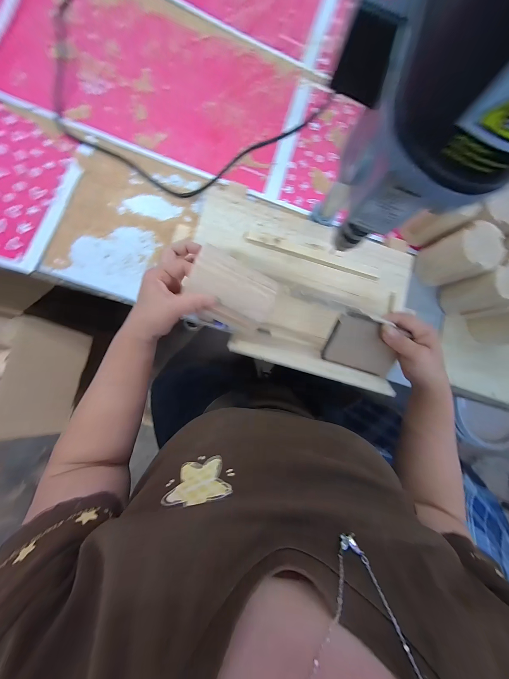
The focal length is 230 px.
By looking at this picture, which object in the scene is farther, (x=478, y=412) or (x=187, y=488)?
(x=478, y=412)

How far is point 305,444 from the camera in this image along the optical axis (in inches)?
8.91

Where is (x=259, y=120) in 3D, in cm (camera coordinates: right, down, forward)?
(1.0, -43.6, 45.6)

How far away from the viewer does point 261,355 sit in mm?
304

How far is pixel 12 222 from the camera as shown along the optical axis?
0.368 metres

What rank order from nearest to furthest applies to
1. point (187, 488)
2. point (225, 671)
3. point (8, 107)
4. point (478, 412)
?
point (225, 671)
point (187, 488)
point (8, 107)
point (478, 412)

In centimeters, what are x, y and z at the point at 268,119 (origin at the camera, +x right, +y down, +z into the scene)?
(2.7, -43.8, 45.7)

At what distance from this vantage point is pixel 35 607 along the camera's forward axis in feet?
0.375

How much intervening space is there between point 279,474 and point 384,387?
0.674ft

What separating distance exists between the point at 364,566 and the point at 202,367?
1.302 ft

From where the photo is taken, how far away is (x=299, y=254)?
15.46 inches

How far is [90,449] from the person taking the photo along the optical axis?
0.841 feet

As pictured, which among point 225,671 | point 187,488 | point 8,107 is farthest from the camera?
point 8,107

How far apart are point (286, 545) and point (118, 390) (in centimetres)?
22.8

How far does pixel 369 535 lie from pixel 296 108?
2.164ft

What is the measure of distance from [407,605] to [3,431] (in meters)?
0.684

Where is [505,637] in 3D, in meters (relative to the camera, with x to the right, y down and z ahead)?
(0.145, 0.172, 0.133)

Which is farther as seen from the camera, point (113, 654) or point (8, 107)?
point (8, 107)

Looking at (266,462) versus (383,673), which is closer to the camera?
(383,673)

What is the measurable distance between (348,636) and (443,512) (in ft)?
0.818

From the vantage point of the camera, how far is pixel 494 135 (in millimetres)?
106

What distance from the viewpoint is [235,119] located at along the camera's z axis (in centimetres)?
45.4

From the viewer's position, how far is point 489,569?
0.193 meters
